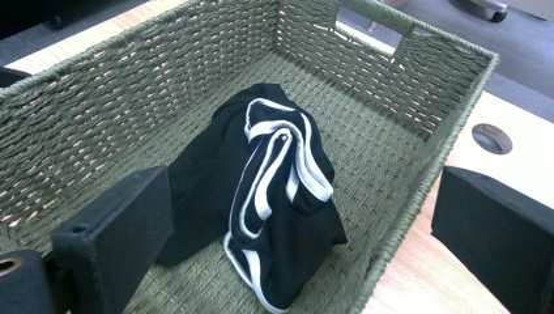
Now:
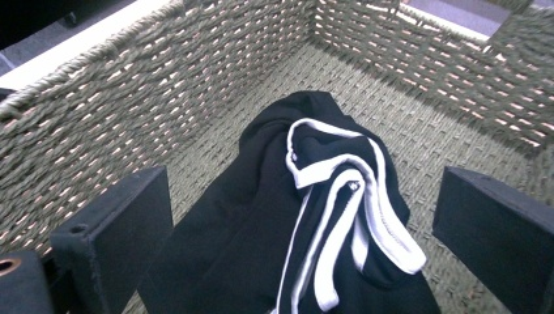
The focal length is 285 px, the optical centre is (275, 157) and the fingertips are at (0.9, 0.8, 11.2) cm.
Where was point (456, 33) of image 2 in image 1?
[373, 48]
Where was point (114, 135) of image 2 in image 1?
[117, 104]
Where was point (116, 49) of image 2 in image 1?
[127, 40]
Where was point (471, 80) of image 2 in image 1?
[386, 83]
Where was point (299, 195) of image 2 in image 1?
[250, 149]
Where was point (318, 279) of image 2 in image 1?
[257, 197]
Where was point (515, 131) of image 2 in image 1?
[417, 122]
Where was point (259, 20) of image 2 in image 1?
[231, 30]
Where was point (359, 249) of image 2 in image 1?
[292, 188]
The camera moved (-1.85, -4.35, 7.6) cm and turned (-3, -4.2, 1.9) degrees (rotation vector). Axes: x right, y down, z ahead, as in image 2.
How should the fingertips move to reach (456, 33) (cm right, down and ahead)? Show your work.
Match in image 1: (373, 48)
Lens distortion: small
With the camera's turn undone = (373, 48) rotated by (3, 4.2, -1.9) degrees = (395, 23)
Shift in x = 395 − 456 = -61 px
Pixels from centre = 395 − 275 = 120 px
Depth = (focal length × move right − pixels from centre × move ahead) / shift = (285 × (-1.85) − 120 × 7.6) / (-61) = (-527.25 − 912) / (-61) = -1439.25 / (-61) = 23.6 cm
Right of the camera ≈ 15.2 cm
Down from the camera ≈ -10.4 cm
Offset = (right, down, depth) − fingertips = (15.2, -10.4, 23.6) − (0.9, 0.8, 11.2) = (14.3, -11.2, 12.4) cm
If I closed now, would that point be between the fingertips? no
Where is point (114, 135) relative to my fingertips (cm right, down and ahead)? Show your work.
Match in image 1: (117, 104)
Lens distortion: small
With the camera's turn undone = (117, 104) rotated by (3, 4.2, -1.9) degrees = (140, 95)
Shift in y = 95 − 135 = -40 px
Pixels from centre = 95 − 157 = -62 px
Depth = (focal length × move down − pixels from centre × move ahead) / shift = (285 × (-4.35) − (-62) × 7.6) / (-40) = (-1239.75 − (-471.2)) / (-40) = -768.55 / (-40) = 19.2 cm
Right of the camera ≈ -11.0 cm
Down from the camera ≈ -1.5 cm
Offset = (right, down, depth) − fingertips = (-11.0, -1.5, 19.2) − (0.9, 0.8, 11.2) = (-11.9, -2.3, 8.0) cm
If I closed now, would that point be between the fingertips? no
